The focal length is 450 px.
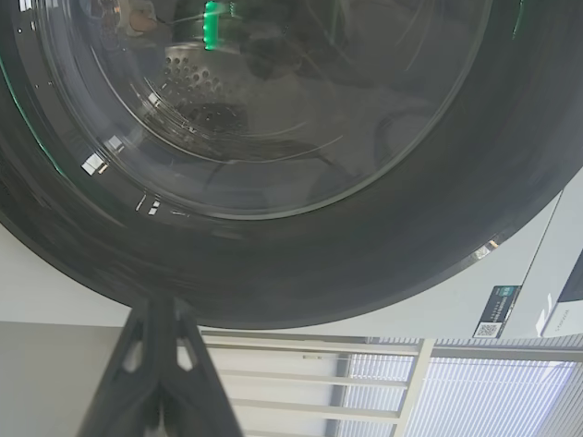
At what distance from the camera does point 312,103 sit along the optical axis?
0.347 meters

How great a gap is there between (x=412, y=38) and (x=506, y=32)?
2.04 inches

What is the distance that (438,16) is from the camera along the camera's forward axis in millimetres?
310

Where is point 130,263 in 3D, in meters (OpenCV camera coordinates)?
(-0.128, 0.037, 0.353)

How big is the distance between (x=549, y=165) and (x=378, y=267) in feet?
0.402

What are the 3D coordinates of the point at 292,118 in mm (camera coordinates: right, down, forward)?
(0, -75, 353)

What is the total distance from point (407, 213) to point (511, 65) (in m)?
0.110

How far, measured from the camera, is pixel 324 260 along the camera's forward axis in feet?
1.203

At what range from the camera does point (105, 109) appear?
33.5 centimetres

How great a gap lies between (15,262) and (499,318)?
456 mm

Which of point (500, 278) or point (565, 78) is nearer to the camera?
point (565, 78)

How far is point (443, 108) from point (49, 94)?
27.1 centimetres

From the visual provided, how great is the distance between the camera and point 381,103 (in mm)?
341

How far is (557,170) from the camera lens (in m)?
0.318

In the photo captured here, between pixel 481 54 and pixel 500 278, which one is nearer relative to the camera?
pixel 481 54

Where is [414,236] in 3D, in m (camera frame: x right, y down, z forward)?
(0.085, 0.013, 0.357)

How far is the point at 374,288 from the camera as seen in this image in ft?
1.215

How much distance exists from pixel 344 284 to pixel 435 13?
0.193 meters

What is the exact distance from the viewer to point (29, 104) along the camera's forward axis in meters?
0.294

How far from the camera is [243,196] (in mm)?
369
